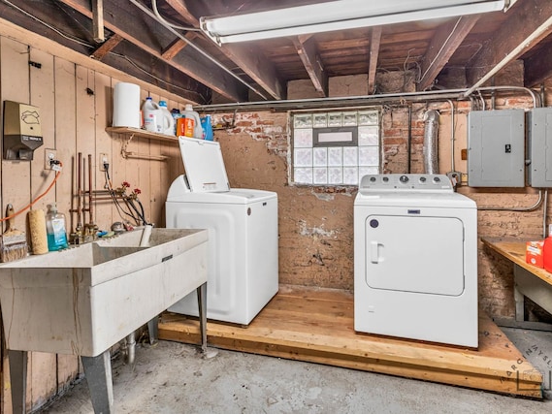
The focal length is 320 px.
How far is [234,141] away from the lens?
360 cm

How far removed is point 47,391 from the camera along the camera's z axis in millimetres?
1943

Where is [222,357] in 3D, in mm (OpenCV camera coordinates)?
(-405, 1141, 2453)

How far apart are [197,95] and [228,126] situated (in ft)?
1.57

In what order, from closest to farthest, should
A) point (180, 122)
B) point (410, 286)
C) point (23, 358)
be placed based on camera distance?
point (23, 358) → point (410, 286) → point (180, 122)

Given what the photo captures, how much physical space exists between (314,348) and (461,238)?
128cm

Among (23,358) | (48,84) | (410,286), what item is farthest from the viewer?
(410,286)

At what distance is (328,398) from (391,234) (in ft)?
3.82

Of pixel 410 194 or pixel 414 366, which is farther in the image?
pixel 410 194

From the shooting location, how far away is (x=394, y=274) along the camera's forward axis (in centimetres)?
235

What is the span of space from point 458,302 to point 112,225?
2.57 meters

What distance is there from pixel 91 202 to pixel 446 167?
3023 mm

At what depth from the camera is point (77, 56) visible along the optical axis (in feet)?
6.68

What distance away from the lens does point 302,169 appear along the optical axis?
11.4ft

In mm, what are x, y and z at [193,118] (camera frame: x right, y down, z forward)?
(-817, -875, 3202)

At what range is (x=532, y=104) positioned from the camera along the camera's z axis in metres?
2.84

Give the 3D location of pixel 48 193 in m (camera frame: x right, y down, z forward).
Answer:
(-1.39, -0.08, 1.97)

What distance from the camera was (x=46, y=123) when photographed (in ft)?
6.35

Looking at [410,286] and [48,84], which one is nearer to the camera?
[48,84]

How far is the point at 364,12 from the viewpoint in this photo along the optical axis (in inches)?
61.3

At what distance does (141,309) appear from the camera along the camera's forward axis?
1.71 metres

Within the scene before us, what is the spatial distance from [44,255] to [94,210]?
63 cm
